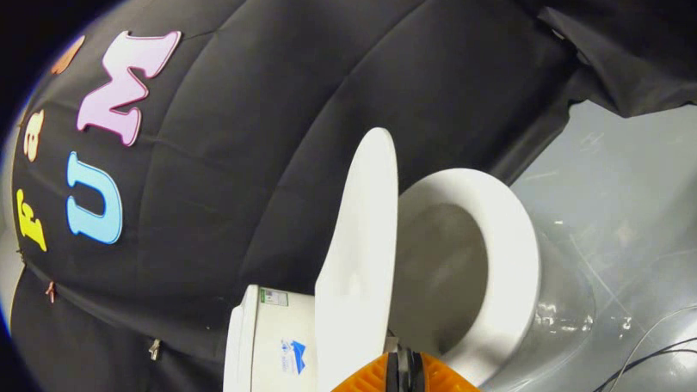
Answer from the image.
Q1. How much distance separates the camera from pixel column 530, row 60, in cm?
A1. 66.4 cm

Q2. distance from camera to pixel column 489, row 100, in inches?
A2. 28.7 in

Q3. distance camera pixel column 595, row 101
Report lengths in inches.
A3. 28.1 in

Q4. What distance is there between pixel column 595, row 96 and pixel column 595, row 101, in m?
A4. 0.024 m

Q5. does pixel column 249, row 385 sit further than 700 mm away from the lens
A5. no

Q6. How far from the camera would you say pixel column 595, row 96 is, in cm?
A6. 70.2 cm

